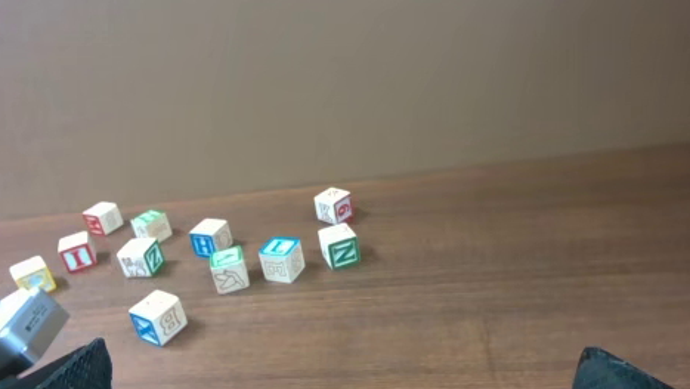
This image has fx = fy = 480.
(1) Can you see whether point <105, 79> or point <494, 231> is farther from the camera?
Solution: point <105, 79>
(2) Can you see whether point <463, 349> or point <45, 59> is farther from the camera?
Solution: point <45, 59>
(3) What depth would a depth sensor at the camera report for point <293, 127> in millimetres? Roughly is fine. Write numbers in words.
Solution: six hundred fourteen millimetres
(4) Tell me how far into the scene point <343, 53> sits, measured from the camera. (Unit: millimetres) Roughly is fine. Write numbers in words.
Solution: five hundred seventy millimetres
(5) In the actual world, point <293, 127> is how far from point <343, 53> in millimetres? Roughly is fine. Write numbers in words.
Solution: one hundred thirteen millimetres
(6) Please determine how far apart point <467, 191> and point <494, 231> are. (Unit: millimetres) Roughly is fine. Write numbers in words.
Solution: ninety-seven millimetres
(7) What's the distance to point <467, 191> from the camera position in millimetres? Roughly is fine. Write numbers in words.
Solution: five hundred sixty-two millimetres
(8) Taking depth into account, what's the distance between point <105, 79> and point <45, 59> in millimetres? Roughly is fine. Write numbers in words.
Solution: seventy-six millimetres
